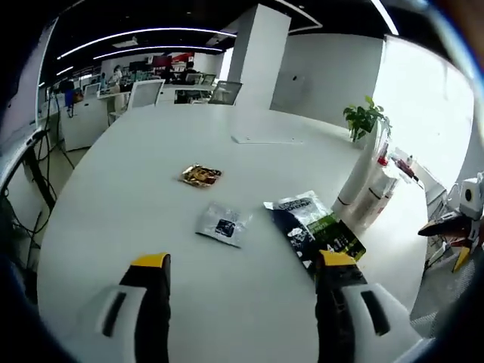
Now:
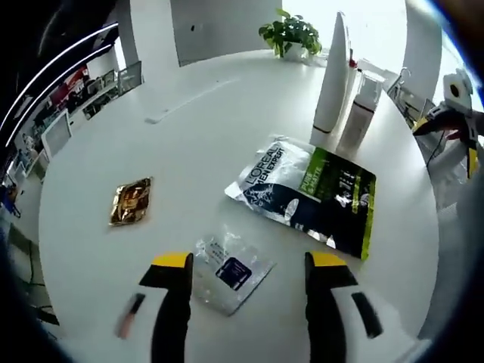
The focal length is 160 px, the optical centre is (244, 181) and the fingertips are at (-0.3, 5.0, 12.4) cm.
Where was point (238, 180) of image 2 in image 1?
[275, 202]
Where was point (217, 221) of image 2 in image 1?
[249, 214]
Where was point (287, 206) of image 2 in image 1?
[293, 229]
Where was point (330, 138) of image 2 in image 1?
[346, 210]
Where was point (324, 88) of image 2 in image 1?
[353, 172]
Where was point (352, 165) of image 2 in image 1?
[351, 235]
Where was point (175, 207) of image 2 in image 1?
[229, 194]
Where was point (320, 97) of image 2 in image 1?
[348, 178]
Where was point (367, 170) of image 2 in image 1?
[361, 243]
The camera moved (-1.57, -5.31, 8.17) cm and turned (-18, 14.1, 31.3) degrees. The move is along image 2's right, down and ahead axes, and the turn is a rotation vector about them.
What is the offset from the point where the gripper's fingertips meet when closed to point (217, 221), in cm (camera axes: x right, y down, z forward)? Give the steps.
Match in image 1: (249, 214)
Lens distortion: small
With the camera's turn undone = (249, 214) rotated by (18, -14.1, -31.3) degrees = (214, 169)
Shift in y = 169 - 221 = -52 px
Pixels from centre = 169 - 181 = -12 px
Depth = (focal length · move down - pixels from centre · move ahead) / shift = (160 · (-5.31) - (-12) · 8.17) / (-52) = (-849.6 - (-98.04)) / (-52) = -751.56 / (-52) = 14.5 cm
Right of the camera ≈ -2.6 cm
Down from the camera ≈ 3.8 cm
From the fingertips = (right, down, depth) - fingertips = (-2.6, 3.8, 14.5) - (-0.3, 5.0, 12.4) = (-2.3, -1.2, 2.1) cm
Would closing now pinch that exact spot? no
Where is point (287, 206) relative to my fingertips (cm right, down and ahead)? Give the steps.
Match in image 1: (293, 229)
Lens distortion: small
With the camera's turn undone = (293, 229) rotated by (18, -14.1, -31.3) degrees = (256, 159)
Shift in y = 159 - 206 = -47 px
Pixels from centre = 159 - 181 = -22 px
Depth = (focal length · move down - pixels from centre · move ahead) / shift = (160 · (-5.31) - (-22) · 8.17) / (-47) = (-849.6 - (-179.74)) / (-47) = -669.86 / (-47) = 14.3 cm
Right of the camera ≈ 4.0 cm
Down from the camera ≈ 2.3 cm
From the fingertips = (right, down, depth) - fingertips = (4.0, 2.3, 14.3) - (-0.3, 5.0, 12.4) = (4.3, -2.7, 1.9) cm
Would closing now pinch that exact spot? no
